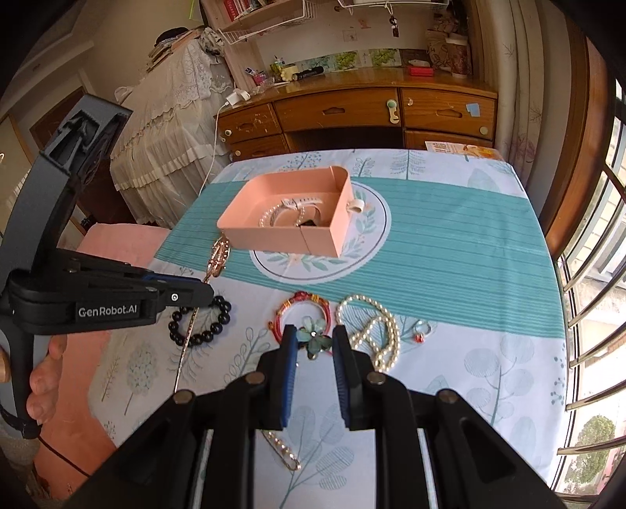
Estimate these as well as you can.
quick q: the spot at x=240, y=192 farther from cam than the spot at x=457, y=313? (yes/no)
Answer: yes
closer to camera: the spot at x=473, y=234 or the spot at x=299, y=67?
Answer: the spot at x=473, y=234
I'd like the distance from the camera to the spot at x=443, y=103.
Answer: around 55.0 cm
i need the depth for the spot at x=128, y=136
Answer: around 115.7 cm
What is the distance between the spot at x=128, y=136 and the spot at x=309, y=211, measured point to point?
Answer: around 182.2 cm
